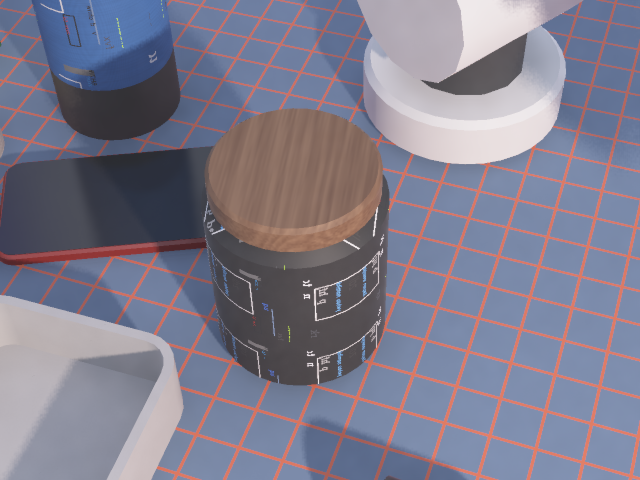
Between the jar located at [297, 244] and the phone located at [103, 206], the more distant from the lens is the phone.
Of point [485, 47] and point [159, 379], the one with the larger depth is point [485, 47].
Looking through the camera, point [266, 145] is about 50.1 centimetres away.
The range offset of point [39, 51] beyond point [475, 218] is 10.7 centimetres.
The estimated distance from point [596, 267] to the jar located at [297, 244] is 20.6 centimetres.
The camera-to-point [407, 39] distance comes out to 61.5 centimetres.
